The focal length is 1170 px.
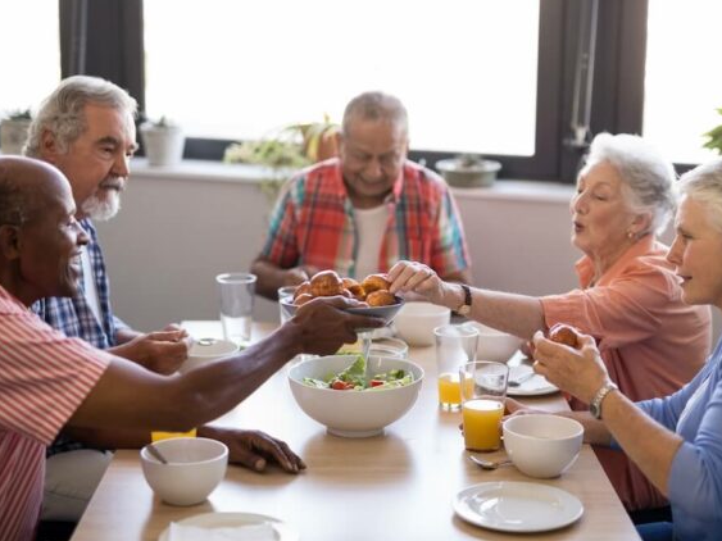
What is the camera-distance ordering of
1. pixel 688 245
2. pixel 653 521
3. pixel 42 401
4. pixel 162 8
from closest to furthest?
pixel 42 401 → pixel 688 245 → pixel 653 521 → pixel 162 8

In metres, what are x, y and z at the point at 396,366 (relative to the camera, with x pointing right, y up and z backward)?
(0.07, -0.20, -2.40)

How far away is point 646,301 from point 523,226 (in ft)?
4.25

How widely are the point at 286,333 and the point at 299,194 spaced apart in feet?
5.27

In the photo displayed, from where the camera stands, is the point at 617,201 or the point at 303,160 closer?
the point at 617,201

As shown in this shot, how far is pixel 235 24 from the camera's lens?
14.1 ft

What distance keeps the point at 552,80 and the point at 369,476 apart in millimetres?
2303

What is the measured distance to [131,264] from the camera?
429 centimetres

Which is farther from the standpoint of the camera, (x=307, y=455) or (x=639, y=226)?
(x=639, y=226)

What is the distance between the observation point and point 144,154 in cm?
458

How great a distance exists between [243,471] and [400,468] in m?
0.28

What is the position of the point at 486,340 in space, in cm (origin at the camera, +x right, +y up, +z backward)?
(30, -17, -280)

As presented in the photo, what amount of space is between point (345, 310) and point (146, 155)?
2.37 metres

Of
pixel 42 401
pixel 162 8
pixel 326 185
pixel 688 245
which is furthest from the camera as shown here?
pixel 162 8

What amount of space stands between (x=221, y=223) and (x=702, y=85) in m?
1.73

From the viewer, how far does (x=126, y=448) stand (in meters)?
2.23

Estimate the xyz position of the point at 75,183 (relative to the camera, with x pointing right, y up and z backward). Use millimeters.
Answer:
(-694, 211, -2871)

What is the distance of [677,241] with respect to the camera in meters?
2.17

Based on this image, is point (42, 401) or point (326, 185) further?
point (326, 185)

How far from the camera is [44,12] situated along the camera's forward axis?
4.51 metres

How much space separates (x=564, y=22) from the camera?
398 centimetres

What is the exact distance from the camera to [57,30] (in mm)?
4516

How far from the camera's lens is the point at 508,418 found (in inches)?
87.4
